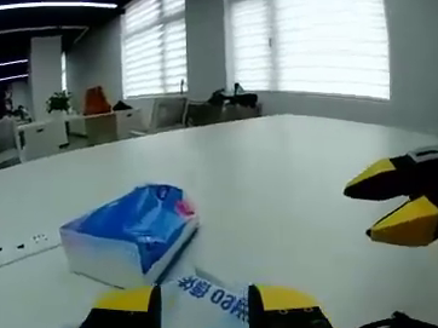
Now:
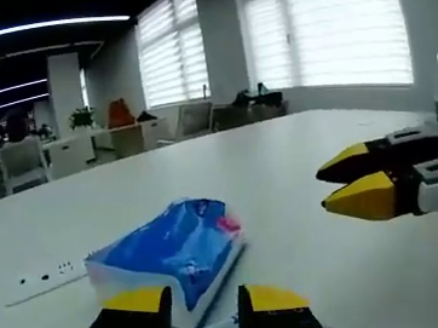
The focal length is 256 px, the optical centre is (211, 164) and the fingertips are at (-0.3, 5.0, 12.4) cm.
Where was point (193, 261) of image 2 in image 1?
[150, 233]
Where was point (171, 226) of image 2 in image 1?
[134, 205]
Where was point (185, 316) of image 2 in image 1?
[140, 277]
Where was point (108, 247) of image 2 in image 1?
[80, 218]
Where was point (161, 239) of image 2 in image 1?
[126, 214]
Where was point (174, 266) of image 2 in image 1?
[135, 235]
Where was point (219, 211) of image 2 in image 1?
[177, 196]
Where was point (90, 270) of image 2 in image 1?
[63, 239]
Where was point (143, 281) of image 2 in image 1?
[109, 248]
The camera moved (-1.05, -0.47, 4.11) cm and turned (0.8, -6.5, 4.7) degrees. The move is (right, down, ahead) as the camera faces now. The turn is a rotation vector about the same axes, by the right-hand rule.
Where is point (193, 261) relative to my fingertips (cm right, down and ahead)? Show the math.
Same point in image 1: (150, 233)
Lens distortion: small
With the camera's turn undone = (150, 233) rotated by (-0.8, 6.5, -4.7) degrees = (186, 239)
Shift in y = 239 - 261 = -22 px
Pixels from centre = 239 - 164 = 75 px
Depth = (focal length × move down - pixels from centre × move ahead) / shift = (256 × (-0.47) - 75 × 4.11) / (-22) = (-120.32 - 308.25) / (-22) = -428.57 / (-22) = 19.5 cm
Right of the camera ≈ -1.5 cm
Down from the camera ≈ 7.8 cm
From the fingertips = (right, down, depth) - fingertips = (-1.5, 7.8, 19.5) - (-0.3, 5.0, 12.4) = (-1.2, 2.8, 7.1) cm
Between the fingers? no
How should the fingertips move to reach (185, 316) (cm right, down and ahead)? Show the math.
Same point in image 1: (140, 277)
Lens distortion: too large to triangulate
Estimated depth ≈ 16.4 cm
Right of the camera ≈ -1.9 cm
Down from the camera ≈ 11.2 cm
From the fingertips = (right, down, depth) - fingertips = (-1.9, 11.2, 16.4) - (-0.3, 5.0, 12.4) = (-1.6, 6.2, 4.0) cm
Between the fingers? no
